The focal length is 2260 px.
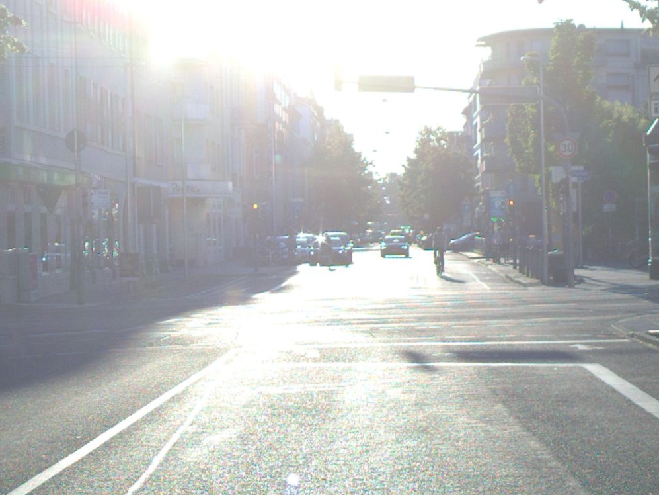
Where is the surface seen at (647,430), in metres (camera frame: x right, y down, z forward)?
(2.56, 1.47, 18.34)

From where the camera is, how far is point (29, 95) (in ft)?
192

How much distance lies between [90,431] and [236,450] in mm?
2634

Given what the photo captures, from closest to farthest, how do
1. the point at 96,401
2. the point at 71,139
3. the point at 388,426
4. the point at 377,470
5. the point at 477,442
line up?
the point at 377,470, the point at 477,442, the point at 388,426, the point at 96,401, the point at 71,139

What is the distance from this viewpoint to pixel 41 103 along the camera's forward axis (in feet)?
210

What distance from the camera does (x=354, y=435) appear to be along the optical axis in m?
17.7

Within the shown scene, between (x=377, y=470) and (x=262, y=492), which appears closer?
(x=262, y=492)

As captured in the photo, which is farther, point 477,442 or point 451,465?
point 477,442

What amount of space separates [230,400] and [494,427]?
4.04 m

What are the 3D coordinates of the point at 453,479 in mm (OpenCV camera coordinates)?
(787, 1469, 14451)

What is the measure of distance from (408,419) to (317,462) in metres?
3.89

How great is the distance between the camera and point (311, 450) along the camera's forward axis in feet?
53.9

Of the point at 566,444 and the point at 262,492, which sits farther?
the point at 566,444

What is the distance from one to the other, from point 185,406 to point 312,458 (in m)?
5.14

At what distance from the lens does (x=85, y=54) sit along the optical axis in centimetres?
7158

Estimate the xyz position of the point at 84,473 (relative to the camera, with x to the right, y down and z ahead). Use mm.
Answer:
(-1611, 1478, 14899)

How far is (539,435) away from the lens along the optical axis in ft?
57.9

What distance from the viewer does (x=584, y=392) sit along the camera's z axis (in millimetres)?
22556

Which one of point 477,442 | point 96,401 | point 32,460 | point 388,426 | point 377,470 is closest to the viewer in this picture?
point 377,470

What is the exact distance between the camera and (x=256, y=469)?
599 inches

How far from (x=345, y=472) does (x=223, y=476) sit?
82 centimetres

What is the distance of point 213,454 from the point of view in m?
16.2

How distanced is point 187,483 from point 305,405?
21.5 feet
